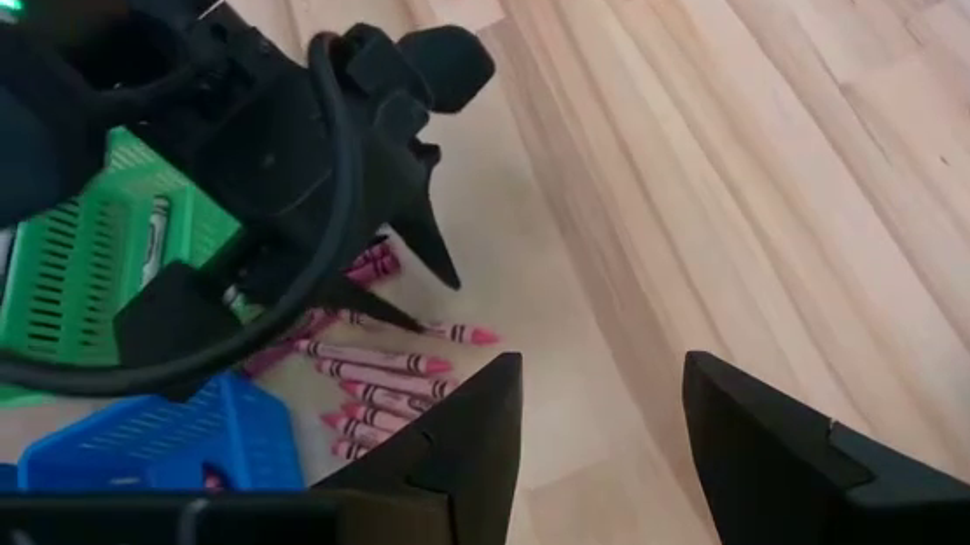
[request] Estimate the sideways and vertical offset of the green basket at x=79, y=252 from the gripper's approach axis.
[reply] Left by 11.7 in and down by 2.0 in.
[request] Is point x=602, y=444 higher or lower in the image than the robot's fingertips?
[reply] Lower.
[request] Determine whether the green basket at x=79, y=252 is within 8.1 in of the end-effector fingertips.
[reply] No.
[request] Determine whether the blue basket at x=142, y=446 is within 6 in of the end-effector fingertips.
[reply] No.
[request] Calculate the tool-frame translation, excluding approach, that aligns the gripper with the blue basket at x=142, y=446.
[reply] Left by 8.8 in and down by 5.1 in.
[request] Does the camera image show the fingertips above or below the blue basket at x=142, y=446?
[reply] Above.
